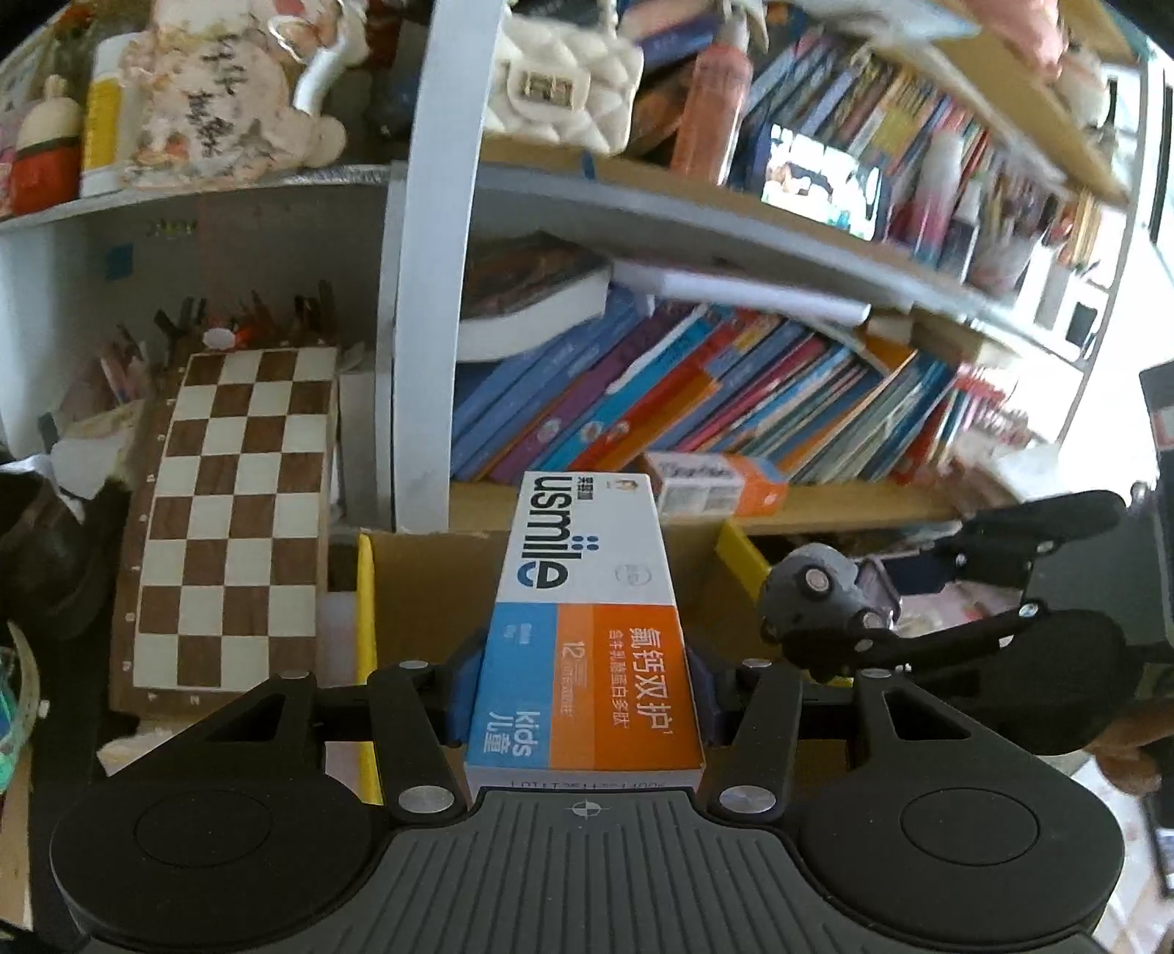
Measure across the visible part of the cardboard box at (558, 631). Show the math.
Physical size ≈ 4.5 cm
Opposite edges: (489, 634), (680, 627)
Size in the image = √((680 - 489)² + (634 - 627)²) = 191 px
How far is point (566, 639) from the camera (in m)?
0.123
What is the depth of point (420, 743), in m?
0.072
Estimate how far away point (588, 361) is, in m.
0.459
